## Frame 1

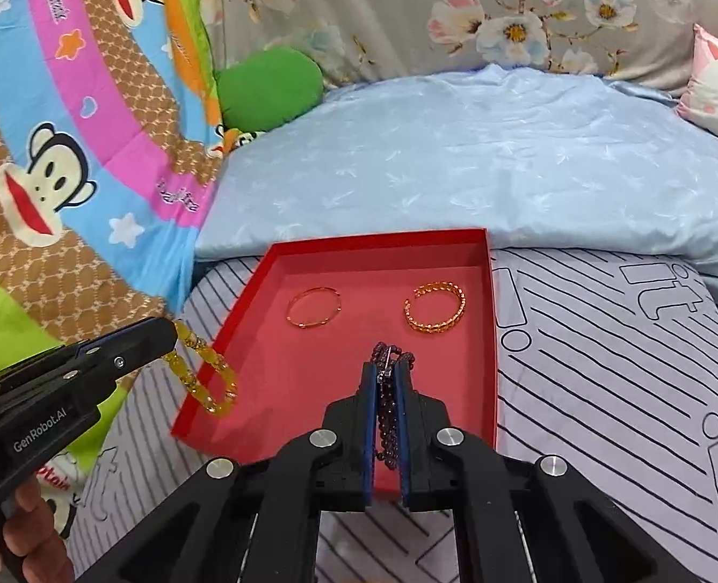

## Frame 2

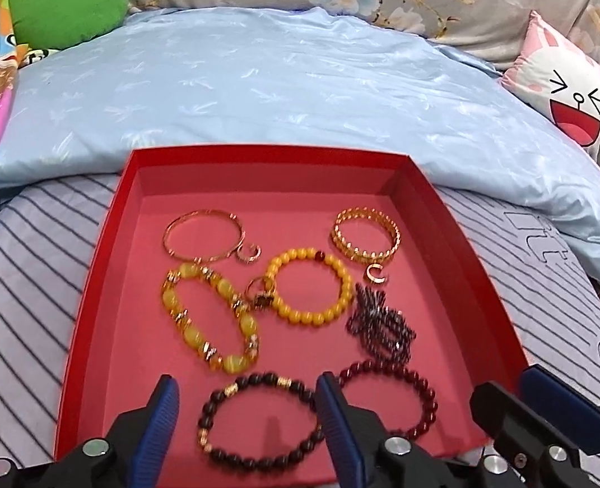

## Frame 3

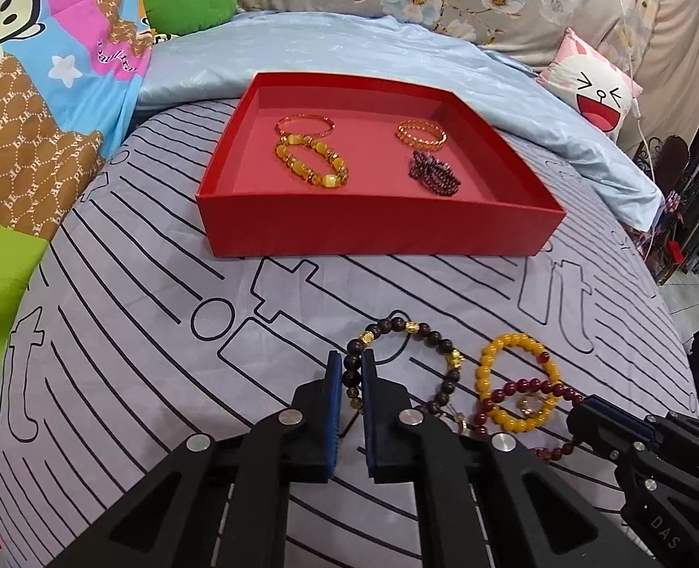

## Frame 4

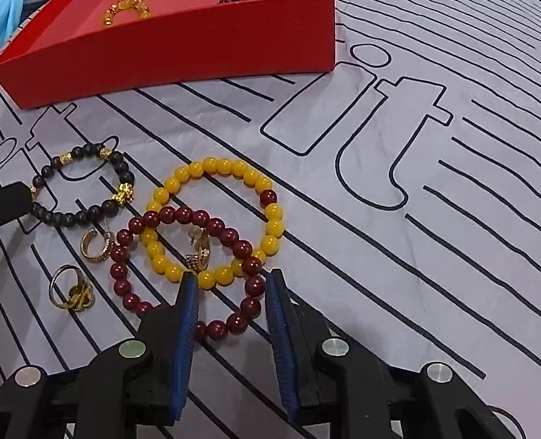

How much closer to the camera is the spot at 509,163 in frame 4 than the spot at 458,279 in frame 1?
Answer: 0.178 m.
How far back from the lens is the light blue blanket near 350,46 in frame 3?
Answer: 0.450 m.
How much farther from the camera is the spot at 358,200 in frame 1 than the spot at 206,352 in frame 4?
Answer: 0.301 m.
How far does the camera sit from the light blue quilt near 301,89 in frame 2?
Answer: 0.415 m.
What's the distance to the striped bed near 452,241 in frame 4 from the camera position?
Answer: 0.134 m.
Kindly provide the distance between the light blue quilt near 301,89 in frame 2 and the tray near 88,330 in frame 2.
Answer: 0.379 m.
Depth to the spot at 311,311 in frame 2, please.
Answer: 0.221 m.
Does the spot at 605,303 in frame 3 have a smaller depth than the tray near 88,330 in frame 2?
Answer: No.
